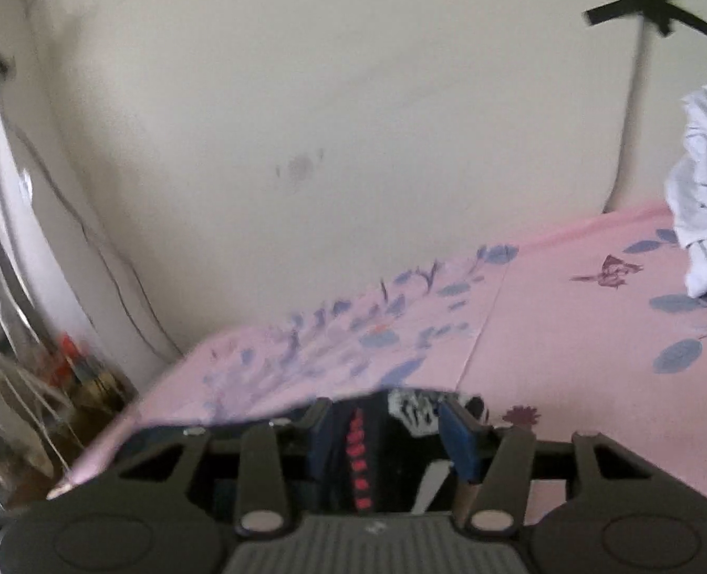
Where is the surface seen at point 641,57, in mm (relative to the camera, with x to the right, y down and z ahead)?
(293, -254, 279)

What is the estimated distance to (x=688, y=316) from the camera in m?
0.215

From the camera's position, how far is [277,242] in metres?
0.617

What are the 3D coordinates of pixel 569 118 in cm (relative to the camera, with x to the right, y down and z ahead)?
(23.0, -19.0, 35.6)

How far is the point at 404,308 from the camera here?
48.9 centimetres

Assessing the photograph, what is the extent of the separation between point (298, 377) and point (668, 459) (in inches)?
15.52

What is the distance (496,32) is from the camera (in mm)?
341

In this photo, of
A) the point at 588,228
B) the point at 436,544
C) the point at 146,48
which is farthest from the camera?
the point at 146,48

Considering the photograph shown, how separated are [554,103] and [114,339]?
3.082ft

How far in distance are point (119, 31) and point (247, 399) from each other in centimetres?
72.1

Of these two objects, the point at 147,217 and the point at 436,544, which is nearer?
the point at 436,544

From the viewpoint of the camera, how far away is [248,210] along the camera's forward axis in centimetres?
61.0

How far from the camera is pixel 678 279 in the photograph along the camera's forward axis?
267 millimetres

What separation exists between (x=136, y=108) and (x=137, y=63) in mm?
89

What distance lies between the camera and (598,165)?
366 mm

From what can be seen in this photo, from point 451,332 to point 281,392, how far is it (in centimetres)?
20.8

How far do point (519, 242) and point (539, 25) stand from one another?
26.7 centimetres

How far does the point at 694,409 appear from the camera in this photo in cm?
15.5

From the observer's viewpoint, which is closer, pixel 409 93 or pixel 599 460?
pixel 599 460

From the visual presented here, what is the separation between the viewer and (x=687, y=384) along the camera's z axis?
0.564 ft

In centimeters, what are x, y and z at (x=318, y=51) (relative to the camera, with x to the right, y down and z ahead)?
(-4.9, -29.9, 43.4)

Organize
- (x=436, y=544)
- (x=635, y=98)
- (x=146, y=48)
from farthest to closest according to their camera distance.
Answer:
(x=146, y=48) > (x=635, y=98) > (x=436, y=544)

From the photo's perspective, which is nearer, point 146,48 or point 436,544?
point 436,544
